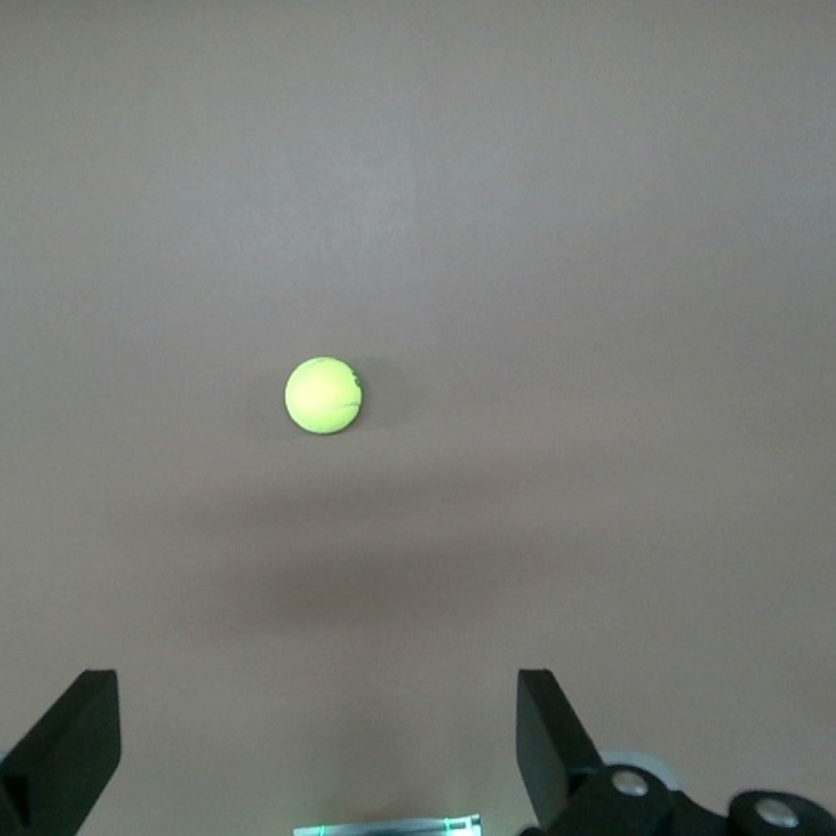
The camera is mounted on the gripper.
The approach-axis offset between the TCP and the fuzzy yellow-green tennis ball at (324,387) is 42.2 cm.
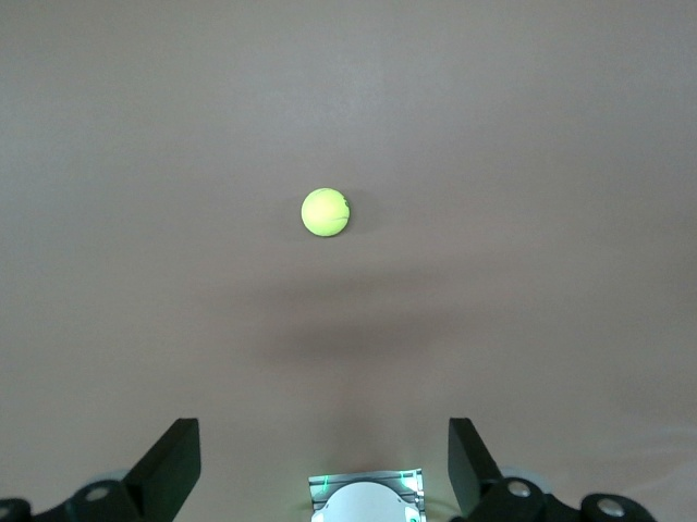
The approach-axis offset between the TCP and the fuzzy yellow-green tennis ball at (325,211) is 42.1 cm.
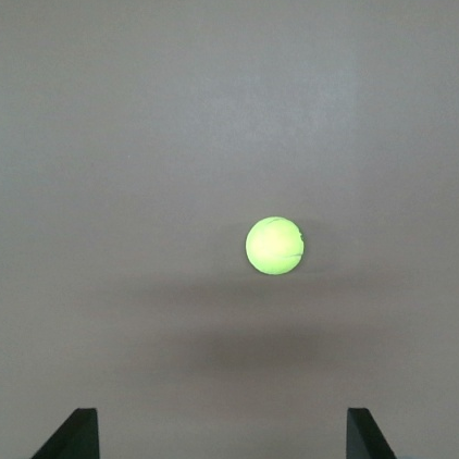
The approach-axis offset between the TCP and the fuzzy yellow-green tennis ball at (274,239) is 31.6 cm.
